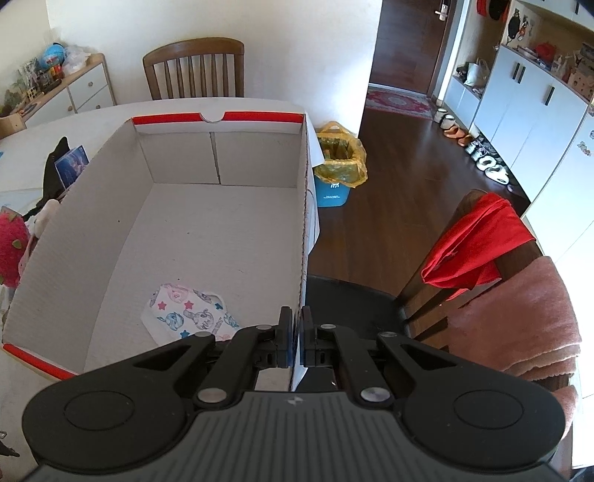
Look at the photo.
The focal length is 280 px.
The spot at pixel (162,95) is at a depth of 39.9 inches.
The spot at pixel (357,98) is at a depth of 44.5 inches.
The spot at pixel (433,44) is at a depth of 76.0 inches.
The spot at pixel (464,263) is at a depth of 14.5 inches.
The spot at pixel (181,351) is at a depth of 2.9 inches.
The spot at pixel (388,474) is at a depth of 1.3 inches.
